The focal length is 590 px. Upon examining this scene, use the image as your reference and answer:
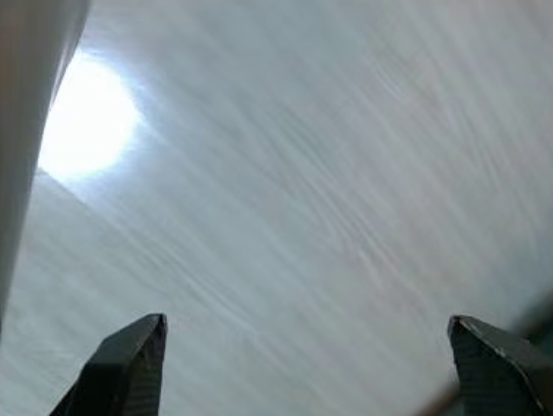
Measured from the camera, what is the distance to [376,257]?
0.665 meters

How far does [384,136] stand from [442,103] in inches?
2.71

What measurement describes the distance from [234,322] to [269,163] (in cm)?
18.4

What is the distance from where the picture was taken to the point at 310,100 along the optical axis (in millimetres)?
580

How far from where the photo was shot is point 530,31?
61.4cm

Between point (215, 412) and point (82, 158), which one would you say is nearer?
point (82, 158)

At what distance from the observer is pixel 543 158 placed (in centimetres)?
67.2

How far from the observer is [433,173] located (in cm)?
64.3

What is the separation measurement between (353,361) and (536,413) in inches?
25.68

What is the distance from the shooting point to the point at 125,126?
0.529 meters

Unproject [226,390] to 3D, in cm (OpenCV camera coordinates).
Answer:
(-5.9, 21.2, 67.6)

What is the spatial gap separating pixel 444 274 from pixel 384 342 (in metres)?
0.107

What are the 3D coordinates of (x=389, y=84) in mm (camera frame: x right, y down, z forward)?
(110, -120, 595)

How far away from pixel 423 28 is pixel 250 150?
7.95 inches

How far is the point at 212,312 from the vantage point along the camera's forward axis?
635 millimetres

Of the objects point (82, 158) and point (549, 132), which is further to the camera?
point (549, 132)

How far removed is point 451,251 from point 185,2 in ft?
1.308

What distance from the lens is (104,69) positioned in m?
0.503

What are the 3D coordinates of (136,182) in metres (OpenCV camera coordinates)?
(-0.132, -0.024, 0.557)

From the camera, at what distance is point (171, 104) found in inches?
21.41

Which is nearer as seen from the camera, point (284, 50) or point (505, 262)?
point (284, 50)
